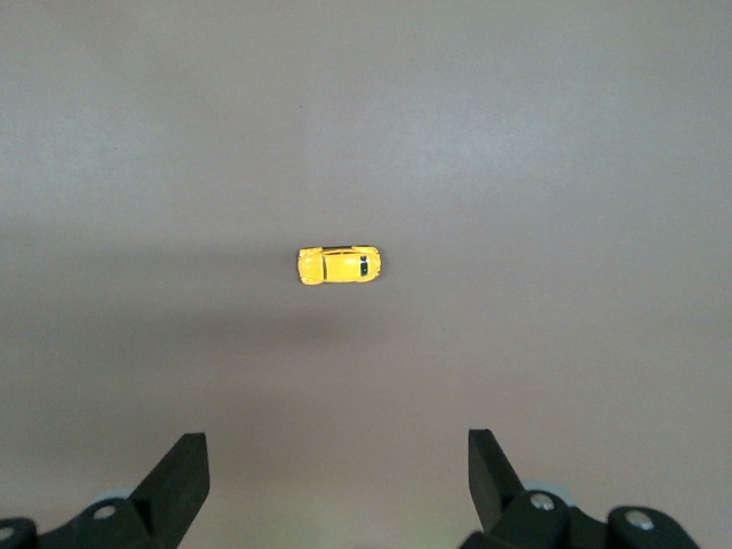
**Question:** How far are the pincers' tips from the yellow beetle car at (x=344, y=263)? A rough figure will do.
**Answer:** roughly 15 in

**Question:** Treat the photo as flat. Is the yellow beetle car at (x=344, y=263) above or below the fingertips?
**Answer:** above

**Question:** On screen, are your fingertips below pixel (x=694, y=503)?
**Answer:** no

